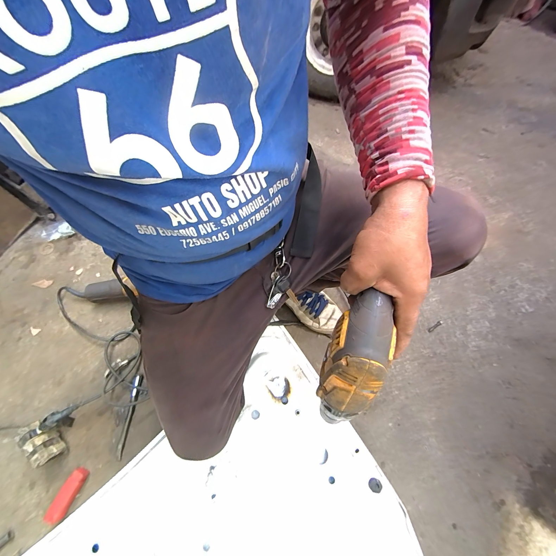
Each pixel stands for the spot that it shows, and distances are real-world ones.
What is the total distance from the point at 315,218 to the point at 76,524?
0.75 metres

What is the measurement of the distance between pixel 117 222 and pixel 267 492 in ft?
1.86

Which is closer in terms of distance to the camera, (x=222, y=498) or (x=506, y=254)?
(x=222, y=498)

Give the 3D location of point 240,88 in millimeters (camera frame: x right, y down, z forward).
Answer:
(-27, -135, 175)

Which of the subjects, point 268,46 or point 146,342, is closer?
point 268,46

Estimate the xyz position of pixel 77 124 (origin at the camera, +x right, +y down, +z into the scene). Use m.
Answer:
(-0.115, -0.089, 0.142)

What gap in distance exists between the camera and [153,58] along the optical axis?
137 millimetres

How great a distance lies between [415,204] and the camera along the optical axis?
0.20m

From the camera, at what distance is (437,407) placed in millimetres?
590

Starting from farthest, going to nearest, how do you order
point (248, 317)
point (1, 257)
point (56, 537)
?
1. point (1, 257)
2. point (56, 537)
3. point (248, 317)

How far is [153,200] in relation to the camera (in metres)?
0.21

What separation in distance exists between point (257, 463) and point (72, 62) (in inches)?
25.33

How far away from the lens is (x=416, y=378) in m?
0.62

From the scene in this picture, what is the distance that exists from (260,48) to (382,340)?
0.818 feet

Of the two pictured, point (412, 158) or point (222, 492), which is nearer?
point (412, 158)

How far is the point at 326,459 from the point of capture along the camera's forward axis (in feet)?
1.69

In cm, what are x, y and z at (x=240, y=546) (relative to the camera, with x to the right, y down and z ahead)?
(-7.1, 50.4, 46.0)

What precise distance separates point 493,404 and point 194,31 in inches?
33.74

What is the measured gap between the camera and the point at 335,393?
28.1cm

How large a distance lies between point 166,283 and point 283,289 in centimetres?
17.5

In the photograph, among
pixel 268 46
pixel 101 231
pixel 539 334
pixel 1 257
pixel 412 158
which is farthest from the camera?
pixel 1 257

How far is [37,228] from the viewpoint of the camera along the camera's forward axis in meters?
0.79

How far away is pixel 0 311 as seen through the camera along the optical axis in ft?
2.21
